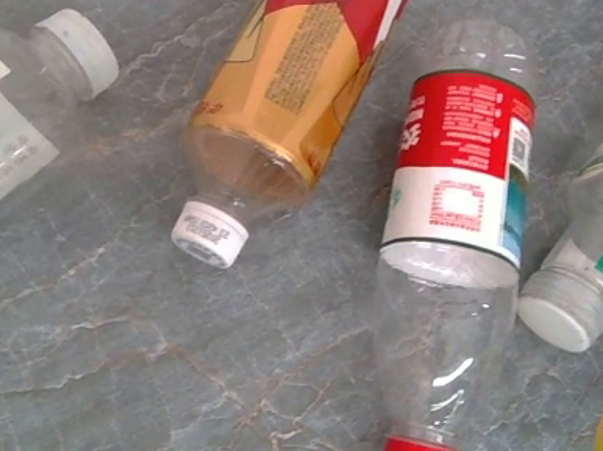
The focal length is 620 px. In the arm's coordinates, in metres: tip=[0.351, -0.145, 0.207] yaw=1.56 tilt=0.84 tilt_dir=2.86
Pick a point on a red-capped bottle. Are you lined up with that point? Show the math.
Red-capped bottle: at (455, 287)
Spot straight below the gripper: (173, 417)
Gap right in the picture ≈ 0.109 m
Gap up in the picture ≈ 0.051 m
Picture right, in the arm's axes = (cos(yaw), sin(yaw)) = (cos(1.56), sin(1.56)) = (0.011, 1.000)
Picture up, in the arm's axes = (-sin(yaw), cos(yaw)) = (-1.000, 0.011)
Move = gap right * picture right + gap up * picture up = 0.109 * (0.011, 1.000) + 0.051 * (-1.000, 0.011) = (-0.050, 0.110) m
Target = tip + move = (0.351, -0.145) + (-0.050, 0.110) = (0.301, -0.035) m
Length of the move = sqrt((-0.050)^2 + 0.110^2) = 0.121 m
Lined up (within 0.02 m)? 0.121 >= 0.02, so no
